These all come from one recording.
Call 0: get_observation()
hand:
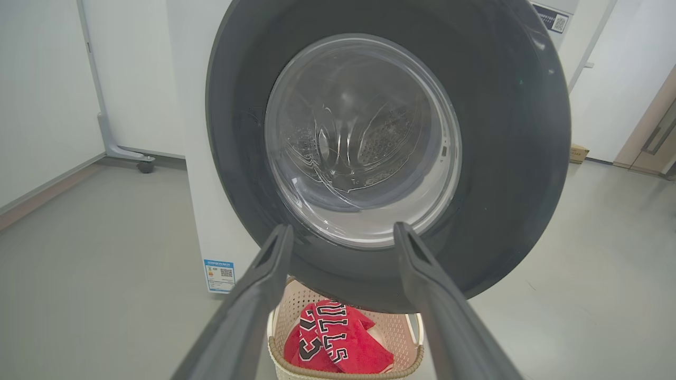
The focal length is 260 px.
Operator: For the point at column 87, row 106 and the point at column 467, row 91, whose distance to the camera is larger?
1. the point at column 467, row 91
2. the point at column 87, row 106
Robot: 2
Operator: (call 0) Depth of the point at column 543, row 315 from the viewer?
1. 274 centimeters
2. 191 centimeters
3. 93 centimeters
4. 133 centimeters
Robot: 3
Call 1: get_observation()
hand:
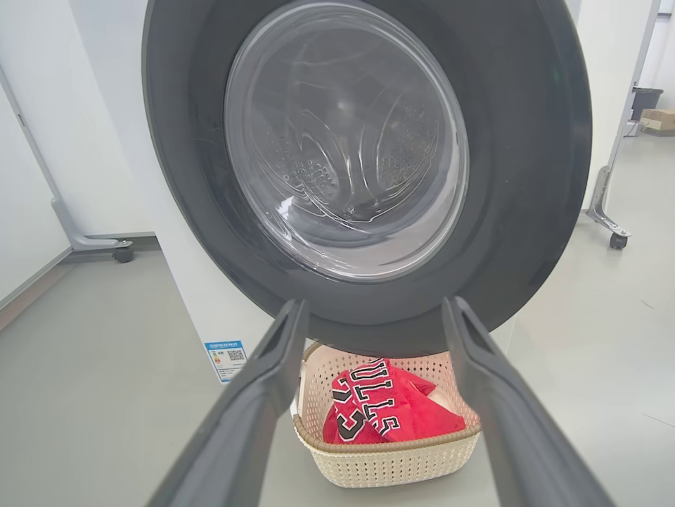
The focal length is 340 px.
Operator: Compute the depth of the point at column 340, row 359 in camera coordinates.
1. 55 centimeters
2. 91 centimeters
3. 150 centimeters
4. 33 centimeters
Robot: 1
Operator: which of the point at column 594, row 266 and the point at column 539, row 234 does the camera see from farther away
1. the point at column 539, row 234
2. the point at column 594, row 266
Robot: 2
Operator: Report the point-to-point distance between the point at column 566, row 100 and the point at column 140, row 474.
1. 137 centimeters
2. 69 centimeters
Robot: 2
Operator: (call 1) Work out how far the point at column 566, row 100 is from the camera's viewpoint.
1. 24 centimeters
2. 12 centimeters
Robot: 1
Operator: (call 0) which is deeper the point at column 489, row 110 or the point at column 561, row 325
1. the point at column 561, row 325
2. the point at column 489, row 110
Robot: 1
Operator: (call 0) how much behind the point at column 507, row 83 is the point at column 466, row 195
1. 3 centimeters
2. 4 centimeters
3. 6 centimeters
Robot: 3
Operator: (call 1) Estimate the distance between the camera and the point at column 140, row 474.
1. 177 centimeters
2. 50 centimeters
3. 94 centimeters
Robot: 2
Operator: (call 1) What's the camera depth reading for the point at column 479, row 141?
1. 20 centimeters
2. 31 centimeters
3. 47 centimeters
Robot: 2
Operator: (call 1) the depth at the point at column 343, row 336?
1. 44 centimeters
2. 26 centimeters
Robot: 1
